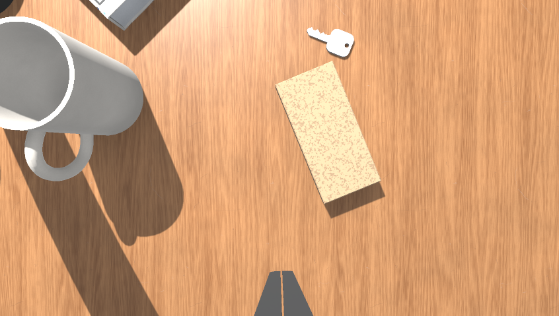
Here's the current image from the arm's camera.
Measured from the camera, the mug at (44, 86) is 29.9 cm away.
In camera coordinates, the spot at (184, 278) has a depth of 34.2 cm.
In camera coordinates, the key at (334, 41) has a depth of 33.0 cm.
Between the mug at (44, 86) and the spot at (417, 46), the distance is 32.3 cm.
The distance from the camera to the box at (328, 132) is 31.5 cm.
In camera coordinates, the spot at (94, 253) has a depth of 34.2 cm.
Looking through the camera, the spot at (350, 202) is about 33.8 cm away.
